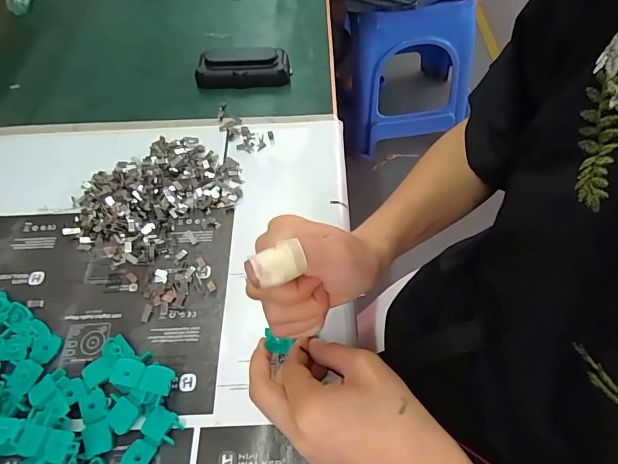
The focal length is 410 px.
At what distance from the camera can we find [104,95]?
48.5 cm

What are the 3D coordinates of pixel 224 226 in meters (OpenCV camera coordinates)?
(-0.078, -0.006, 0.387)

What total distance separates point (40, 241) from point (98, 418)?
7.18 inches

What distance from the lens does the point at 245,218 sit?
1.282 feet

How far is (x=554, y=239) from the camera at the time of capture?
9.55 inches

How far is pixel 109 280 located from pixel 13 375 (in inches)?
3.67

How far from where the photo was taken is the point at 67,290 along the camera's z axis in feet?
1.184

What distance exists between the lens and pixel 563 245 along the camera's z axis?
0.776ft

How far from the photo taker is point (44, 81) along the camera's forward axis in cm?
50.9

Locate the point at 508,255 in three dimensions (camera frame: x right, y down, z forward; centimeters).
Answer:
(13.8, 1.6, 28.1)

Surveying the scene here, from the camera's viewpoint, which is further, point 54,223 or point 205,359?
point 54,223

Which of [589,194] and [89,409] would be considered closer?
[589,194]

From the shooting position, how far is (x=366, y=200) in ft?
4.380

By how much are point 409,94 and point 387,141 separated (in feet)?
0.664

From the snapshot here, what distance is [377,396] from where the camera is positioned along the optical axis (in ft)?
0.804

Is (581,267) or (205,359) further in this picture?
(205,359)

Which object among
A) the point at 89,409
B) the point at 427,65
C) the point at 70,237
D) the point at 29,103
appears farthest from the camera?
the point at 427,65

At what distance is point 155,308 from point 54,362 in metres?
0.082

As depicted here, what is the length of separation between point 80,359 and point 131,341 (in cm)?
4.0

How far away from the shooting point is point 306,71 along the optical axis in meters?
0.495

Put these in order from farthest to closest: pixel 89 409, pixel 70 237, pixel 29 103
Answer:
pixel 29 103 → pixel 70 237 → pixel 89 409

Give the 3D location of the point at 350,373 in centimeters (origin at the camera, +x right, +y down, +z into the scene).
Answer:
(2.7, 8.8, 26.0)

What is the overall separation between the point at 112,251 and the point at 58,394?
0.122 m
